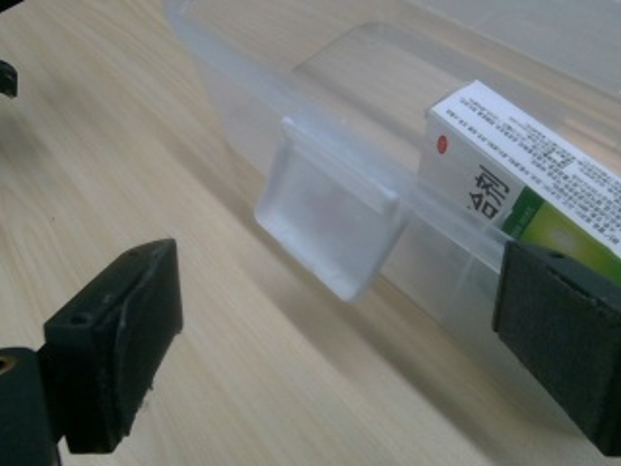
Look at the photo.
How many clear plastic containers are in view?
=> One container
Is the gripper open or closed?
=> The gripper is open.
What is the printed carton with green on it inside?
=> It is inside a clear plastic bin.
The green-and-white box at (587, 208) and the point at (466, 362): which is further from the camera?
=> The point at (466, 362)
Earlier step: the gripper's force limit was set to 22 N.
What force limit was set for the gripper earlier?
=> The force limit was set to 22 N.
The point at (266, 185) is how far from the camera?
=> 199mm
